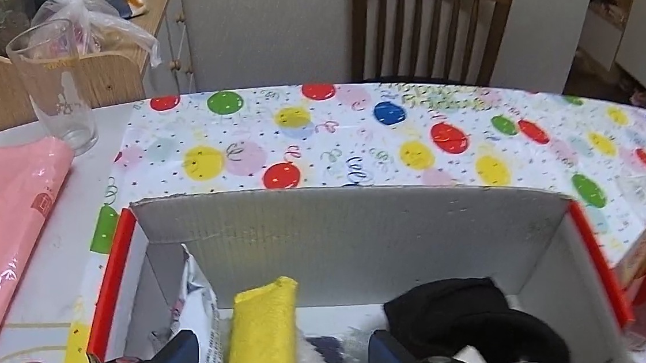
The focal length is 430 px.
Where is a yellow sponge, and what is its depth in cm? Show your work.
Location: (260, 362)
Opposite edges: (229, 351), (295, 353)
Span in the image = sqrt((295 - 229)^2 + (353 - 351)^2) = 66 px
Actual span ≈ 3.7 cm
Distance from the camera = focal length * actual span / span in the image = 430 * 3.7 / 66 = 24.1 cm
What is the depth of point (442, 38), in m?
1.07
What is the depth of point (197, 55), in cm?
106.9
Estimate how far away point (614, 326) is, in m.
0.18
